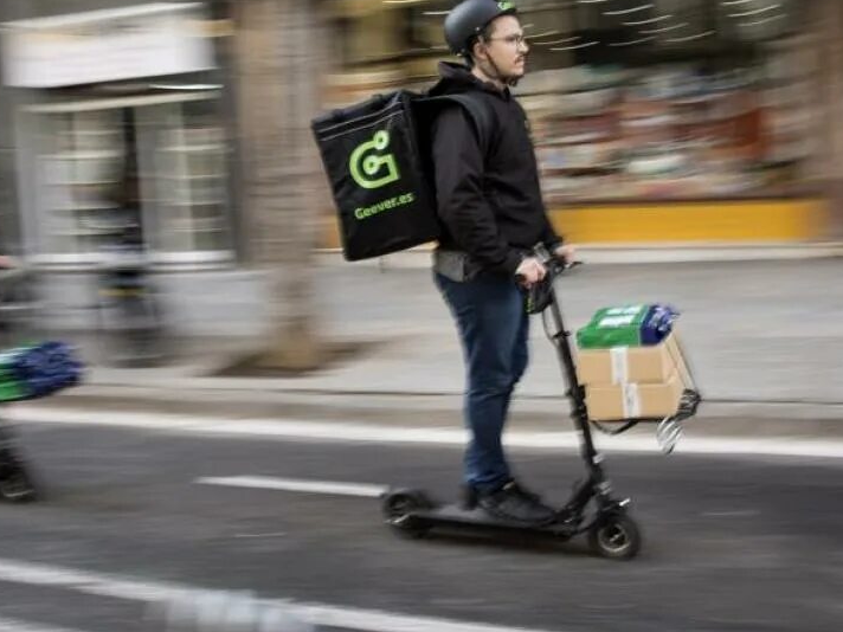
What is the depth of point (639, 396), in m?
4.621
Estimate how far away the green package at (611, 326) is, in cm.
467.2
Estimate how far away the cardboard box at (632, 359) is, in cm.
462.1
